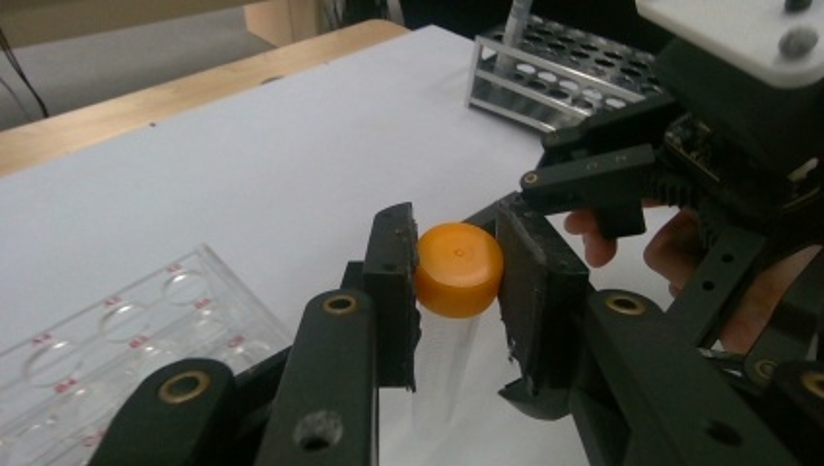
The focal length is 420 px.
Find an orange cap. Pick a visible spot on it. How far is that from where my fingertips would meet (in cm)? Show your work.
Where the fingertips would meet: pixel (449, 240), depth: about 11.2 cm
Orange cap: pixel (459, 272), depth: about 9.5 cm
Ahead = object depth - fingertip depth = 9.5 - 11.2 = -1.7 cm
Right of the fingertips: about 0.1 cm
Down from the fingertips: about 0.7 cm
Straight-line distance = sqrt(ahead^2 + right^2 + down^2) = sqrt((-1.7)^2 + 0.1^2 + 0.7^2) = 1.8 cm
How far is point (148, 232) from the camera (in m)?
0.283
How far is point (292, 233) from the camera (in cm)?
29.5
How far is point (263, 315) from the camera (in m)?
0.168
